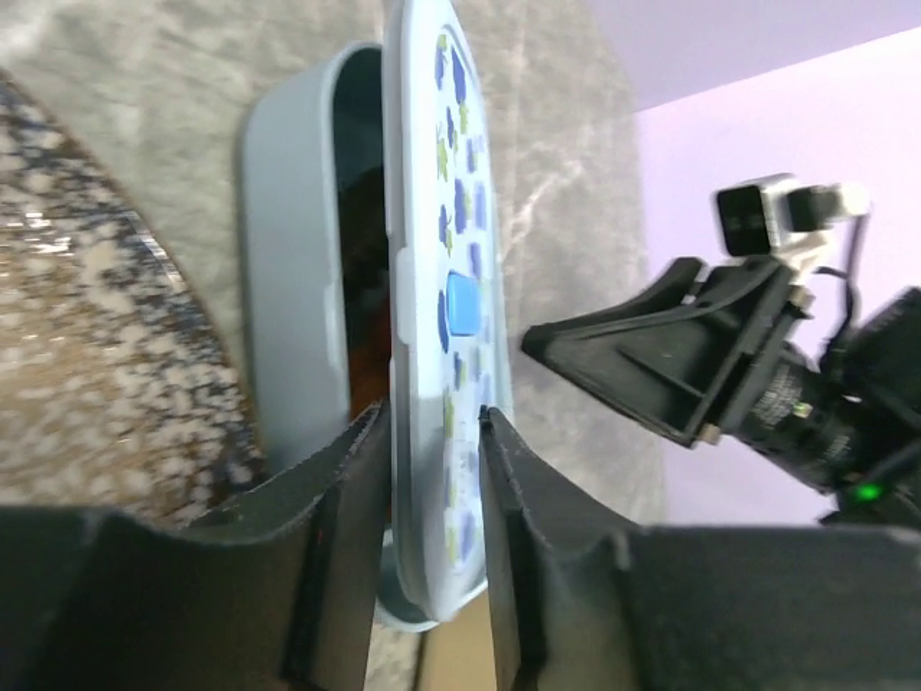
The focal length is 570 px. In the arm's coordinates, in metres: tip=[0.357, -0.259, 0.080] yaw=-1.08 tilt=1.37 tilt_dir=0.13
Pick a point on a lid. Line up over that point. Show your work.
Lid: at (449, 366)
Spot straight below the gripper: (436, 416)
Offset right in the picture: about -0.001 m
Offset up in the picture: about 0.013 m
Picture right, in the arm's axes = (cos(yaw), sin(yaw)) = (cos(-1.08), sin(-1.08)) = (0.471, -0.882)
Picture up, in the arm's axes = (-sin(yaw), cos(yaw)) = (0.882, 0.471)
Move = offset right * picture right + offset up * picture up = -0.001 * (0.471, -0.882) + 0.013 * (0.882, 0.471) = (0.011, 0.007) m
New position = tip + move = (0.357, -0.259) + (0.011, 0.007) = (0.368, -0.252) m
Length of the move = sqrt(0.011^2 + 0.007^2) = 0.013 m
Lined up already (within 0.02 m)? 0.013 < 0.02, so yes
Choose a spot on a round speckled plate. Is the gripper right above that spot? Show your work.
Round speckled plate: at (125, 413)
Spot straight below the gripper: (436, 416)
Offset right in the picture: about -0.049 m
Offset up in the picture: about -0.003 m
Picture right, in the arm's axes = (cos(yaw), sin(yaw)) = (cos(-1.08), sin(-1.08)) = (0.471, -0.882)
Picture up, in the arm's axes = (-sin(yaw), cos(yaw)) = (0.882, 0.471)
Move = offset right * picture right + offset up * picture up = -0.049 * (0.471, -0.882) + (-0.003) * (0.882, 0.471) = (-0.026, 0.042) m
New position = tip + move = (0.357, -0.259) + (-0.026, 0.042) = (0.331, -0.217) m
Length of the move = sqrt((-0.026)^2 + 0.042^2) = 0.049 m
Lined up (within 0.02 m)? 0.049 >= 0.02, so no
